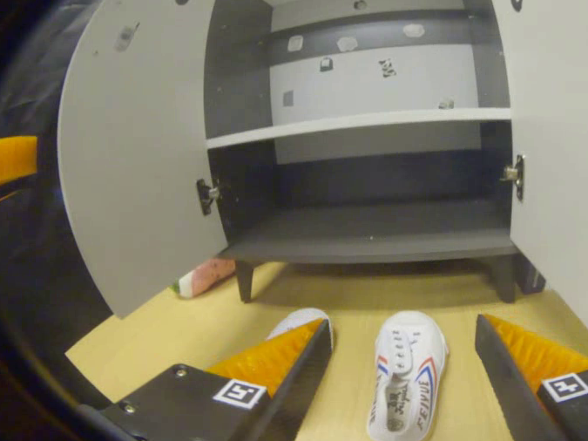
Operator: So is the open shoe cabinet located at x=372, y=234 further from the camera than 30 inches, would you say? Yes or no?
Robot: No
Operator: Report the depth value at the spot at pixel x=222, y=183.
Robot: 501 millimetres
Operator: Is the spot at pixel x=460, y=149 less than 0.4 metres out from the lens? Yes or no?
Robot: No
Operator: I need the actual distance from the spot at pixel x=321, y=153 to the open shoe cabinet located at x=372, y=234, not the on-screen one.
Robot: 293 millimetres
